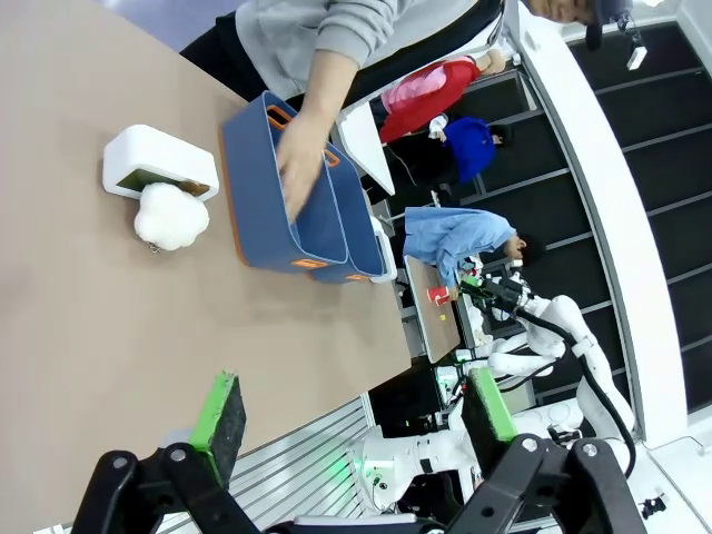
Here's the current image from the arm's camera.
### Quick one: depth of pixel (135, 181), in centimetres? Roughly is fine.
37 cm

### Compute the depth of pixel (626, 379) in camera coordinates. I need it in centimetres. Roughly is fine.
271 cm

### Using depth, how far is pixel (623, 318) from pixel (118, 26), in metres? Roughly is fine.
3.41 m

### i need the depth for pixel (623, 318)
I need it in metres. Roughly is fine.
2.69 m

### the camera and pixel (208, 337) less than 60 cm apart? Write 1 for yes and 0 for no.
1

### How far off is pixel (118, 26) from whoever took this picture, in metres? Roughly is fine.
0.41 m

